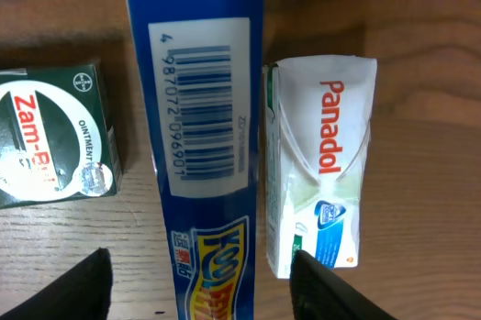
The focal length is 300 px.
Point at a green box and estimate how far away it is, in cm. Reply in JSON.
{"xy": [29, 117], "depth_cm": 12.8}
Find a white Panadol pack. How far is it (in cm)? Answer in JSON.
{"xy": [318, 86], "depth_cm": 13.8}
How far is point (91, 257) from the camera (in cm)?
8.4
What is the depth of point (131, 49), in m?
0.147
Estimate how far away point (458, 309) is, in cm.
25.3
